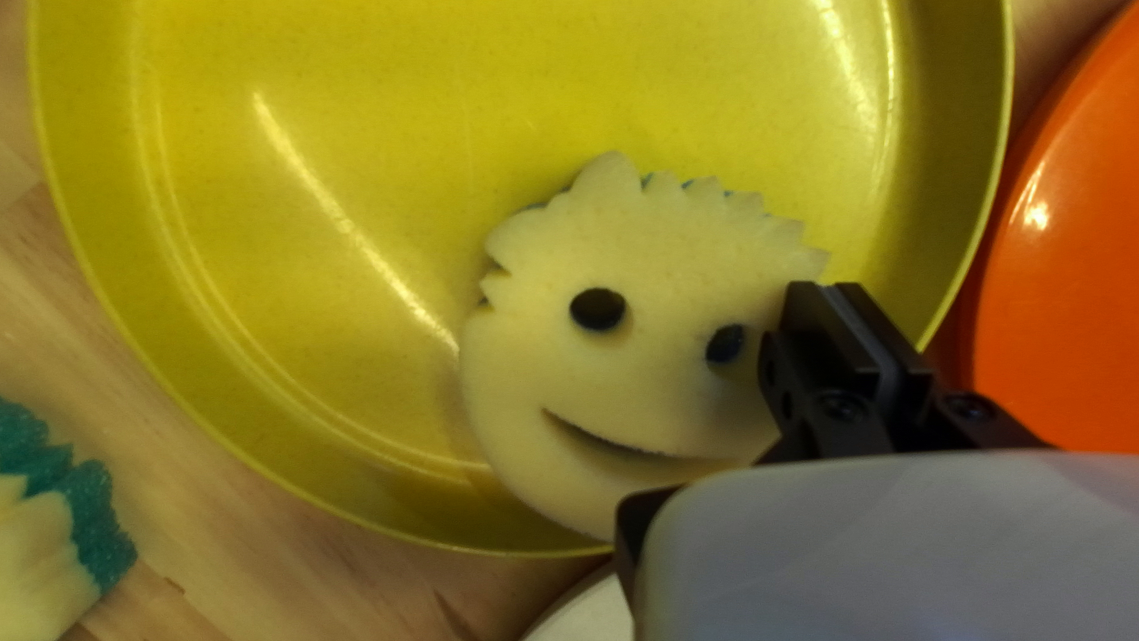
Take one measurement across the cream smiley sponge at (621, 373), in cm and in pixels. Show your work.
Real size ≈ 9.8 cm
Opposite edges: (577, 530), (677, 179)
Apparent size = sqrt((677 - 577)^2 + (530 - 179)^2) = 365 px
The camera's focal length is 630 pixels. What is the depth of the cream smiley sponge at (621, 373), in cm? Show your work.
Distance from the camera = focal length * real size / apparent size = 630 * 9.8 / 365 = 16.9 cm
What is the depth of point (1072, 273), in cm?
20.5
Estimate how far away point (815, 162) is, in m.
0.191
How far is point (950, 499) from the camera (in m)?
0.074
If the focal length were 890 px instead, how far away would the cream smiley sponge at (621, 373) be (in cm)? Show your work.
Distance from the camera = focal length * real size / apparent size = 890 * 9.8 / 365 = 23.9 cm
